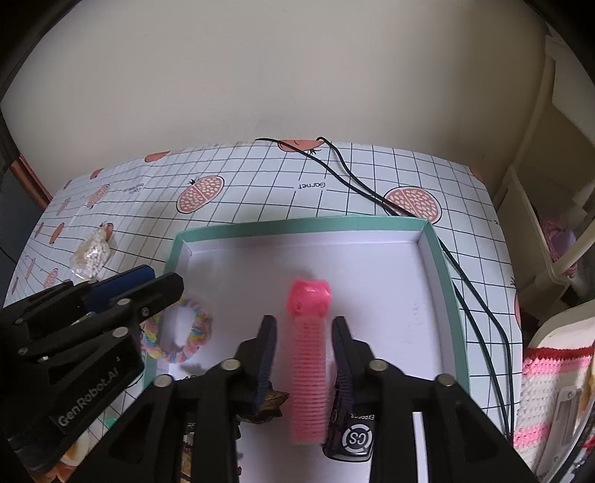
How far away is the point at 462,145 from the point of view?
26.3 cm

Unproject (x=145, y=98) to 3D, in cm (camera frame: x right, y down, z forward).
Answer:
(-30.9, -32.5, 28.6)

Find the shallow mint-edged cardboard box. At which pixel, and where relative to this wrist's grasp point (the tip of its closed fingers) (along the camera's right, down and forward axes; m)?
[441,260], offset (0.108, -0.038, 0.026)

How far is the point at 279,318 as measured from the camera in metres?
0.172

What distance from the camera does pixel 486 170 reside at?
0.902 ft

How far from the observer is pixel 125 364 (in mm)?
55

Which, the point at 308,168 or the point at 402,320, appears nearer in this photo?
the point at 402,320

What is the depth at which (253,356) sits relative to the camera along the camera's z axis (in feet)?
0.252

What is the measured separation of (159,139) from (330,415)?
1.801ft

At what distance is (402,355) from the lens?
0.147 meters

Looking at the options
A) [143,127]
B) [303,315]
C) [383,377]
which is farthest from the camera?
[143,127]

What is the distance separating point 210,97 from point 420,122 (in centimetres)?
34.2

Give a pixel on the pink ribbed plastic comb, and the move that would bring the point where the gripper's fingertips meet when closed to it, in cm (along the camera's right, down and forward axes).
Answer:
[308, 368], offset (0.3, 2.3, -1.1)

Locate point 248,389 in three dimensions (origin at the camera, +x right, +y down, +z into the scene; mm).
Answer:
(-17, 41, 64)

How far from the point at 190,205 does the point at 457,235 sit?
0.309 metres

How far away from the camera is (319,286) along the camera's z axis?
14.6 centimetres

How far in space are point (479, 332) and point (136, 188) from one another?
49.4 cm

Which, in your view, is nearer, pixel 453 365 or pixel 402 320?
pixel 453 365

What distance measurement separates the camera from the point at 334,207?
22.7 centimetres
